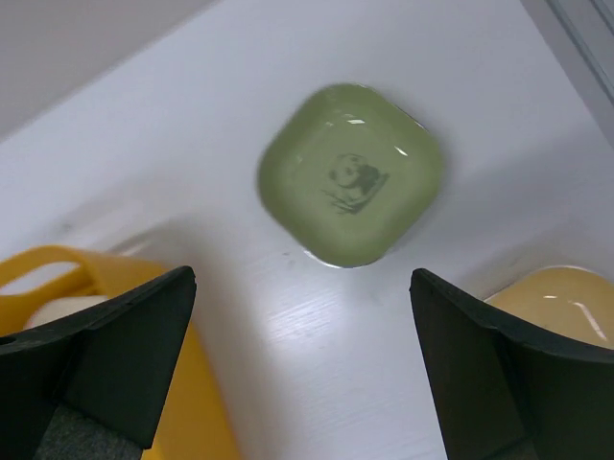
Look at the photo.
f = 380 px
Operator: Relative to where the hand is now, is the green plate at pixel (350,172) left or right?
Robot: right
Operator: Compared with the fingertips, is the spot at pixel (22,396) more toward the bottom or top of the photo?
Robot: bottom
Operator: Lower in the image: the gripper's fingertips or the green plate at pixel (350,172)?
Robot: the gripper's fingertips
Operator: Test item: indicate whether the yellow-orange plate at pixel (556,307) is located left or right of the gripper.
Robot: right
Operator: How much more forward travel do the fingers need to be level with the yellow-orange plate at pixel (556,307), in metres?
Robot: 0.066m
